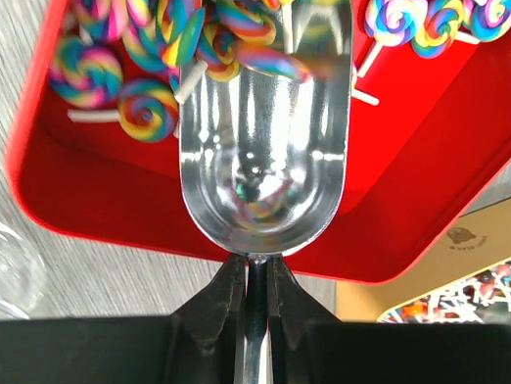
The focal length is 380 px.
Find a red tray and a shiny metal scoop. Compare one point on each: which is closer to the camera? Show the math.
Red tray: at (457, 113), depth ~ 20.4 cm
Shiny metal scoop: at (264, 138), depth ~ 13.0 cm
Compare the depths: 13.0 < 20.4
Answer: shiny metal scoop
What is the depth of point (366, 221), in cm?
23.1
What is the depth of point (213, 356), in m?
0.05
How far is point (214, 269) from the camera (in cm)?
23.3
